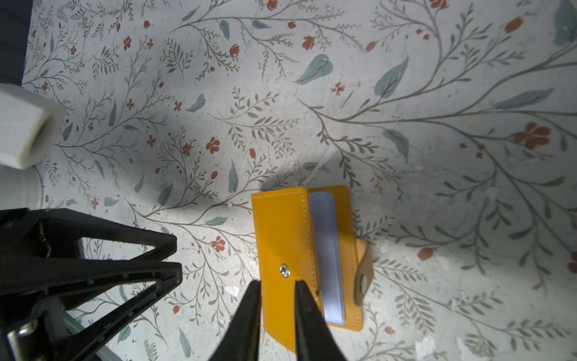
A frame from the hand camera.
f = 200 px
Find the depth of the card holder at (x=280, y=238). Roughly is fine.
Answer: 15 centimetres
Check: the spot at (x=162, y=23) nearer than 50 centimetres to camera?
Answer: yes
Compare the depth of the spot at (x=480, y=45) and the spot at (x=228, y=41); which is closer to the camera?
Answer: the spot at (x=480, y=45)
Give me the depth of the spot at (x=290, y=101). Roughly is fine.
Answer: 18 centimetres
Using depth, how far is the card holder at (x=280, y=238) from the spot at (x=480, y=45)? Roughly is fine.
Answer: 18 centimetres
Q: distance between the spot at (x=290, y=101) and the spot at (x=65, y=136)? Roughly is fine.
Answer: 37 centimetres
